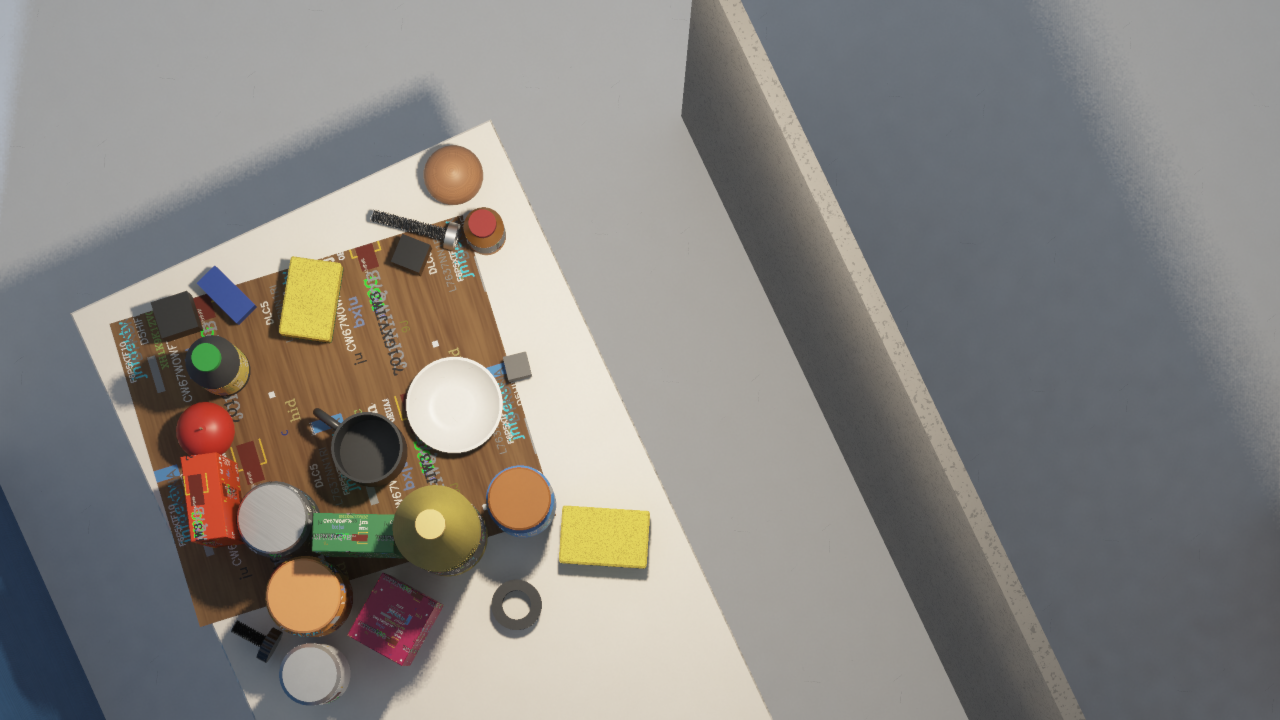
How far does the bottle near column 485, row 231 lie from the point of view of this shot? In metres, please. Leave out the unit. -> 3.35
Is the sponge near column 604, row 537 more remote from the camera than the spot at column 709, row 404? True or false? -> false
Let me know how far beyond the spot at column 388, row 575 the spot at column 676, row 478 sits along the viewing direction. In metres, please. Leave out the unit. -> 0.76
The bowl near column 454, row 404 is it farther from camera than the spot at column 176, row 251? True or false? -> false
